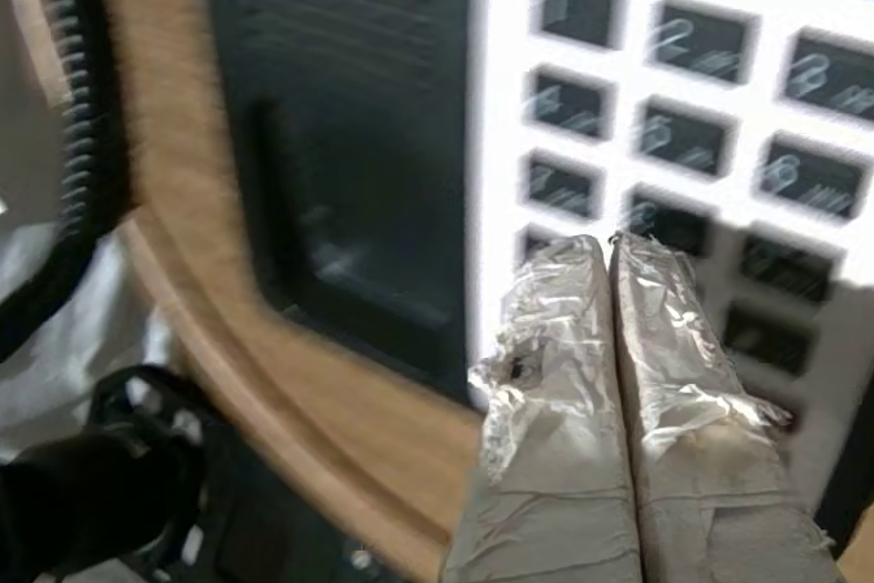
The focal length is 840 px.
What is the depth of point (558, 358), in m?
0.103
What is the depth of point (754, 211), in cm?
13.0
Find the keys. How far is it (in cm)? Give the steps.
Pixel: (699, 37)
Edges: (655, 31), (744, 54)
Apparent size = √((744 - 655)² + (54 - 31)²) = 92 px
Real size ≈ 1.4 cm
Distance = focal length × real size / apparent size = 840 × 1.4 / 92 = 12.8 cm
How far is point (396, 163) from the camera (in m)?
0.172
